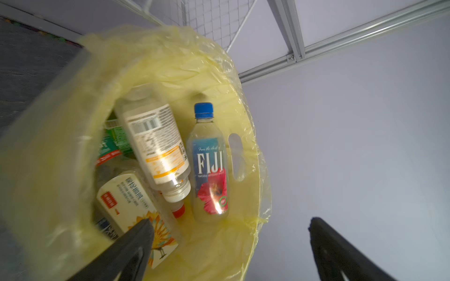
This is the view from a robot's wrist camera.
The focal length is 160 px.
Prompt: how far is the red label at 111,202 away from the gripper tips
Use a full sentence.
Response: The distance separating the red label at 111,202 from the fingertips is 14.8 centimeters.

Prompt: The bottle at 207,149 sideways from the fingers: how far? Use a full sentence.
Response: The sideways correction needed to align the end effector with the bottle at 207,149 is 2.5 centimeters left.

Prompt: Advance the TCP 7 centimeters along its approach direction: would it remain short of the bottle at 207,149?
Response: yes

